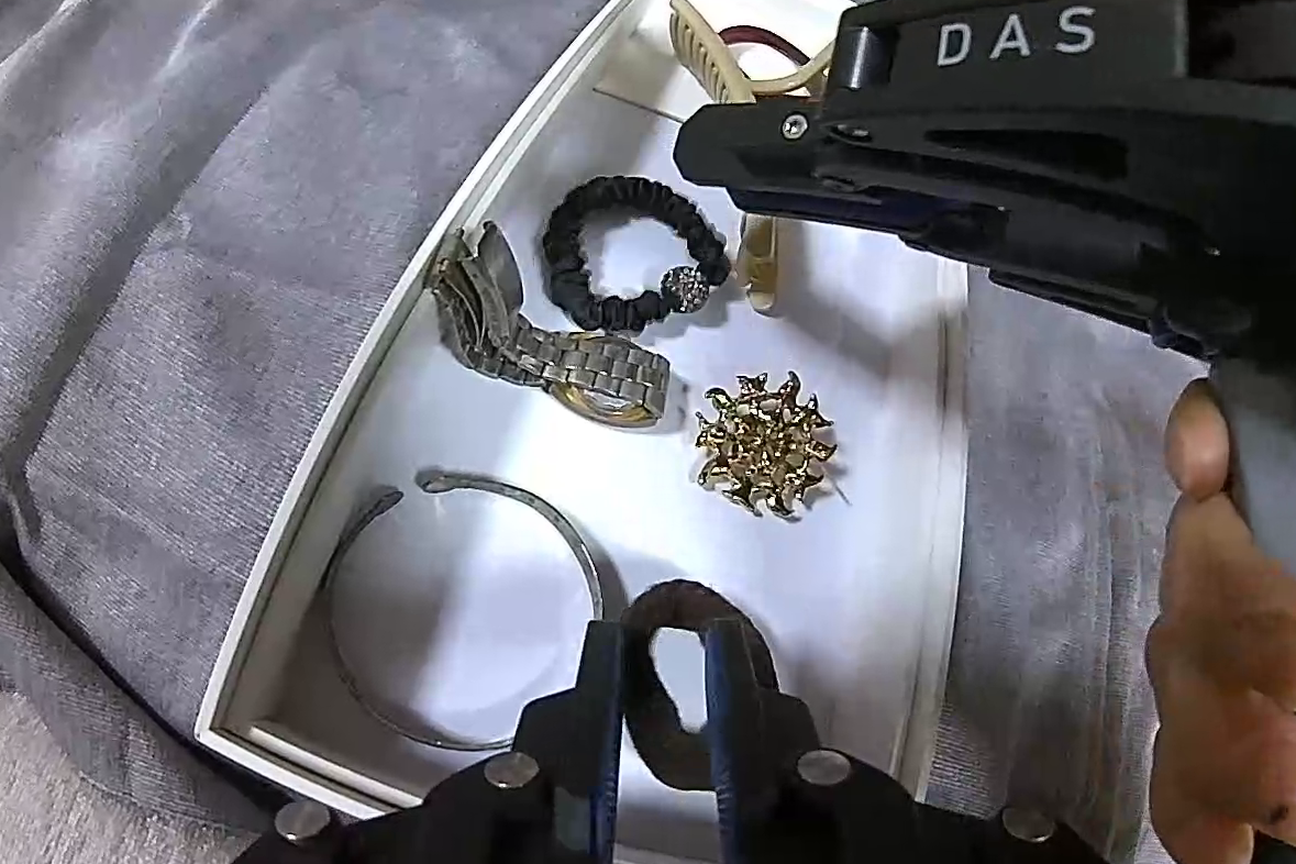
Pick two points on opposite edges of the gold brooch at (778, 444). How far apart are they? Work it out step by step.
Real span ≈ 3.6 cm
Endpoints: (697, 448), (832, 443)
Span in pixels = √((832 − 697)² + (448 − 443)²) = 135 px
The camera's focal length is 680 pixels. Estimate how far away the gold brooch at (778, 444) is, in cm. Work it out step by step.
Distance = focal length × real span / span in pixels = 680 × 3.6 / 135 = 18.1 cm
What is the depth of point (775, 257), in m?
0.20
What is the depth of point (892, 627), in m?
0.15
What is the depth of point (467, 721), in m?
0.13
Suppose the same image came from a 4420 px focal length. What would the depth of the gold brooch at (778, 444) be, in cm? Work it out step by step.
Distance = focal length × real span / span in pixels = 4420 × 3.6 / 135 = 117.9 cm
